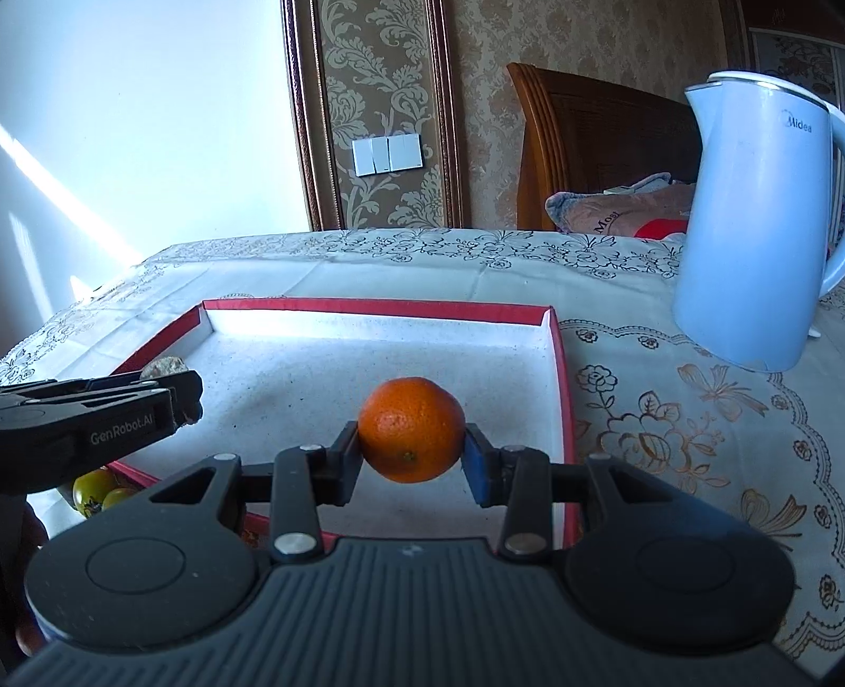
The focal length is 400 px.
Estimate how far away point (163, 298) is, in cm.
47.0
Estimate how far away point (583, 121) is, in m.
1.024
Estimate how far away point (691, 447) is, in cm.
18.1
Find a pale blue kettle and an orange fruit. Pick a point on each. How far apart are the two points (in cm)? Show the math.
Pale blue kettle: pixel (734, 272), depth ≈ 22.4 cm
Orange fruit: pixel (412, 423), depth ≈ 12.3 cm
Difference in the image plane ≈ 26.1 cm
Depth difference = 22.4 − 12.3 = 10.1 cm
Total distance = √(difference in the image plane² + depth difference²) = √(26.1² + 10.1²) = 28.0 cm
